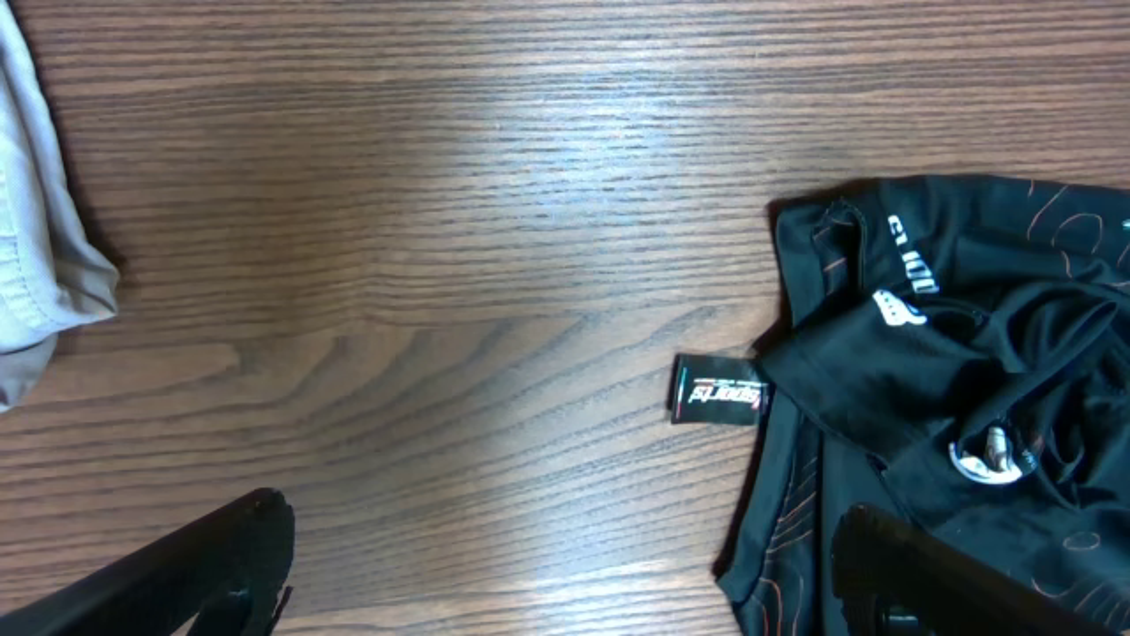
In a top-bottom mirrored copy of this photo, which side shows the black fabric seen at x=986, y=343, left or right?
[A] left
[B] right
B
If you faced the camera, which of your ears, left or right, would be farther from the cloth seen at x=57, y=274?
[A] left
[B] right
A
If I poke the cloth seen at x=57, y=274 on its left side, will it slide toward the centre of the photo?
[A] yes
[B] no
A
